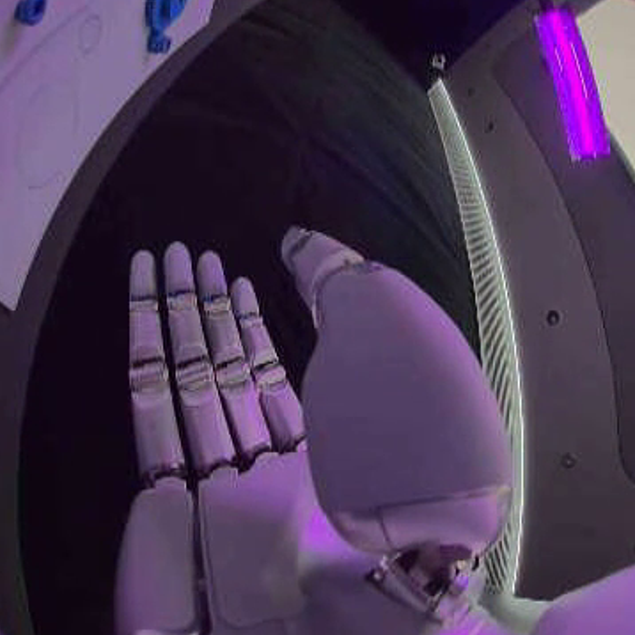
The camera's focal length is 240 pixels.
<question>I want to know how far the surface at (x=499, y=203) is from the camera. Measure in m. Number only.</question>
<answer>1.51</answer>
<question>Quick check: how far is the surface at (x=499, y=203) from the surface at (x=527, y=195), in m? Number only.</question>
<answer>0.26</answer>
<question>In this picture, how far from the camera is the surface at (x=486, y=176), in m? Number only.</question>
<answer>1.62</answer>
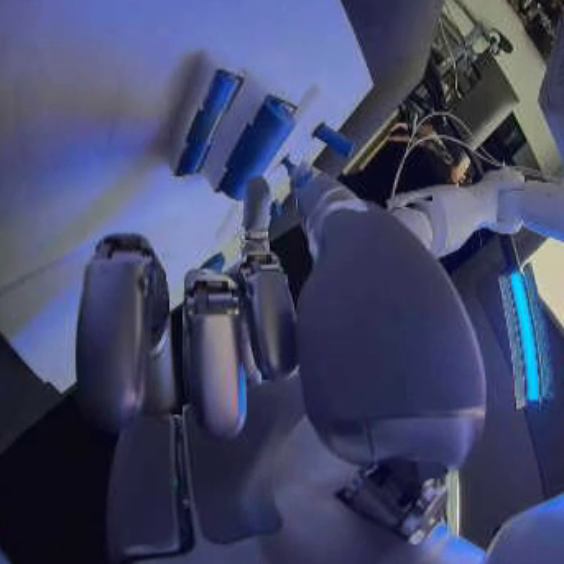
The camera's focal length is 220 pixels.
<question>I want to know how far the surface at (x=209, y=9) is from the camera. Measure in m. Number only.</question>
<answer>0.06</answer>
<question>Quick check: how far is the surface at (x=293, y=76) from the surface at (x=314, y=124), in m? Number only.</question>
<answer>0.09</answer>
<question>In this picture, how far from the camera is the surface at (x=295, y=143), in m? Number only.</question>
<answer>0.21</answer>
